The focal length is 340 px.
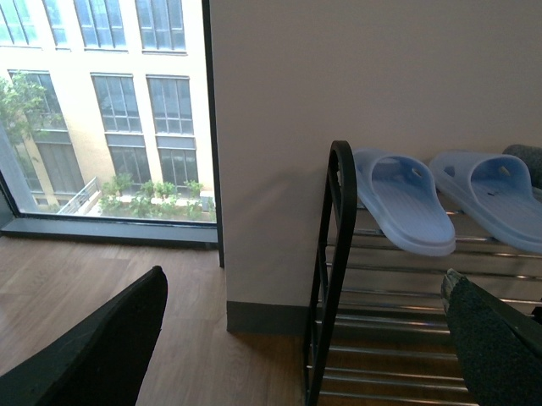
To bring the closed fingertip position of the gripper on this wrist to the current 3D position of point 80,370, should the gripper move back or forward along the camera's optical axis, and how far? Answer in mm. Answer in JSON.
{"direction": "back", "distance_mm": 39}

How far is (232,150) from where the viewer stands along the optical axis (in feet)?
1.729

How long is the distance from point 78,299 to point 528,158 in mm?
1047

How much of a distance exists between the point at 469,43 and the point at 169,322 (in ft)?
2.729

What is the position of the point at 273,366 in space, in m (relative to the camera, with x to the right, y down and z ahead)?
(0.007, 0.355, 0.750)

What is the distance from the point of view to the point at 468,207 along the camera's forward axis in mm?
401

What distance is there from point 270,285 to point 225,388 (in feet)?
0.817

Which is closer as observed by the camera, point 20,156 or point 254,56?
point 254,56

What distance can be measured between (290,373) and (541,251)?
22.12 inches

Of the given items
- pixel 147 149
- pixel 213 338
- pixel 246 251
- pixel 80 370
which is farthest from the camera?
pixel 147 149

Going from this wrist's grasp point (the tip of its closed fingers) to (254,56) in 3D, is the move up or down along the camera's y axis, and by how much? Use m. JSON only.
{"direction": "up", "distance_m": 0.226}

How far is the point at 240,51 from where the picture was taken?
451 millimetres

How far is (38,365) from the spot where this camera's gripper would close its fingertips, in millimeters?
66

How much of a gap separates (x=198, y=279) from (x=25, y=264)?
22.35 inches

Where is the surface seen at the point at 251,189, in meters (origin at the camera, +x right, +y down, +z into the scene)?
(-0.031, -0.031, 0.560)

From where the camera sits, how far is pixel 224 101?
488 millimetres

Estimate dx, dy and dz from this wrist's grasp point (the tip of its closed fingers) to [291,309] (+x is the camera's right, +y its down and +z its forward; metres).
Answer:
(0.035, 0.192, 0.602)

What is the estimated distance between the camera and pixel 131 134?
3.464 feet

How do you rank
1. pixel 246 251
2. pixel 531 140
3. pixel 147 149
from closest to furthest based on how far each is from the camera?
pixel 531 140
pixel 246 251
pixel 147 149

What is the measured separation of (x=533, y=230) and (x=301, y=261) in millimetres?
366

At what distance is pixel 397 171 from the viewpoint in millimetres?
466

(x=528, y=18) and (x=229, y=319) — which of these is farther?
(x=229, y=319)

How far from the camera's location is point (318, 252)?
0.588 meters

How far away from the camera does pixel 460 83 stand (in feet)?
1.465

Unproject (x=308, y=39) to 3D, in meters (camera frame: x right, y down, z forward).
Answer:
(0.049, -0.219, 0.438)

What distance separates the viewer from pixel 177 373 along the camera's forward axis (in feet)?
2.407

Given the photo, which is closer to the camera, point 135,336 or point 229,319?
point 135,336
